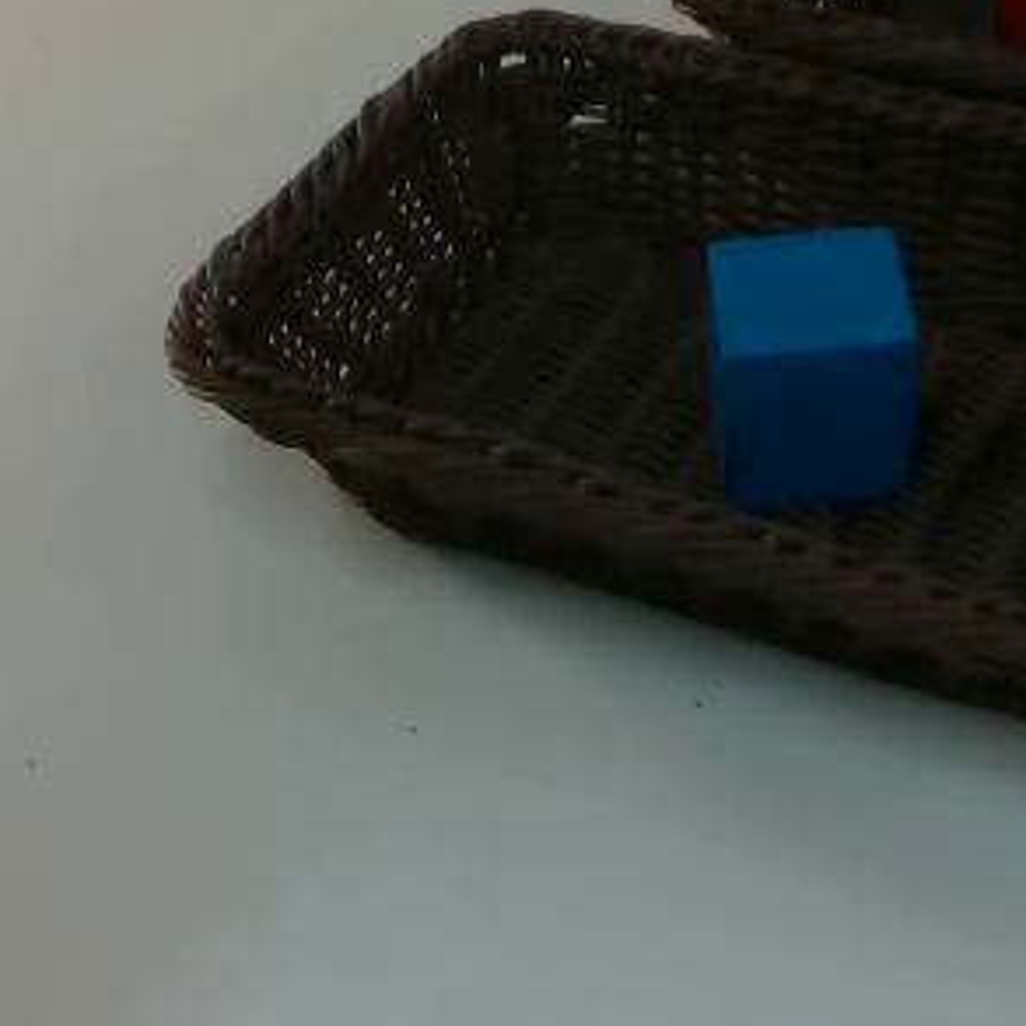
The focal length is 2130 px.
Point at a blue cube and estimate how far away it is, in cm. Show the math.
Pixel: (817, 362)
Edge pixels: (810, 234), (823, 503)
Apparent size = sqrt((823 - 810)^2 + (503 - 234)^2) = 269 px
Physical size ≈ 6.8 cm
Depth = focal length * physical size / apparent size = 2130 * 6.8 / 269 = 53.8 cm
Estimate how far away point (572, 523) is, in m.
0.509
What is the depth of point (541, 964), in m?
0.487
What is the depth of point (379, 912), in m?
0.500
